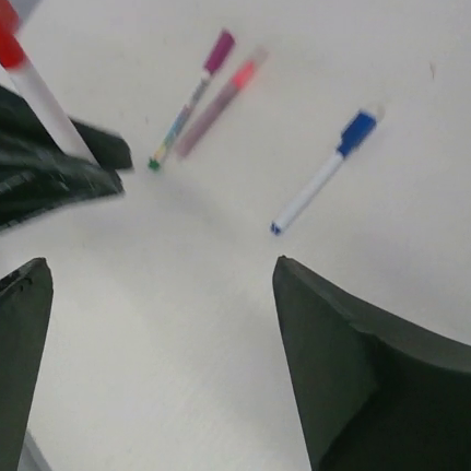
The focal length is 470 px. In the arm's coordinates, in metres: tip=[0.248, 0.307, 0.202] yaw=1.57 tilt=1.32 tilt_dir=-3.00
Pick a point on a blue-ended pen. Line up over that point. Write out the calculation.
Blue-ended pen: pixel (355, 132)
Spot straight below the gripper: (318, 341)
Gap right in the picture ≈ 0.046 m
Gap up in the picture ≈ 0.135 m
Picture right, in the arm's axes = (cos(yaw), sin(yaw)) = (cos(1.57), sin(1.57)) = (0.001, 1.000)
Picture up, in the arm's axes = (-sin(yaw), cos(yaw)) = (-1.000, 0.001)
Move = gap right × picture right + gap up × picture up = 0.046 × (0.001, 1.000) + 0.135 × (-1.000, 0.001) = (-0.135, 0.046) m
Goal = tip + move = (0.248, 0.307) + (-0.135, 0.046) = (0.113, 0.353) m
Length of the move = √((-0.135)² + 0.046²) = 0.143 m
Lined up before moving (within 0.02 m)? 0.143 ≥ 0.02, so no
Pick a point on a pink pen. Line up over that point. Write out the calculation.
Pink pen: pixel (243, 77)
Spot straight below the gripper: (318, 341)
Gap right in the picture ≈ -0.032 m
Gap up in the picture ≈ 0.217 m
Picture right, in the arm's axes = (cos(yaw), sin(yaw)) = (cos(1.57), sin(1.57)) = (0.001, 1.000)
Picture up, in the arm's axes = (-sin(yaw), cos(yaw)) = (-1.000, 0.001)
Move = gap right × picture right + gap up × picture up = -0.032 × (0.001, 1.000) + 0.217 × (-1.000, 0.001) = (-0.217, -0.032) m
Goal = tip + move = (0.248, 0.307) + (-0.217, -0.032) = (0.031, 0.275) m
Length of the move = √((-0.217)² + (-0.032)²) = 0.219 m
Lined up before moving (within 0.02 m)? 0.219 ≥ 0.02, so no
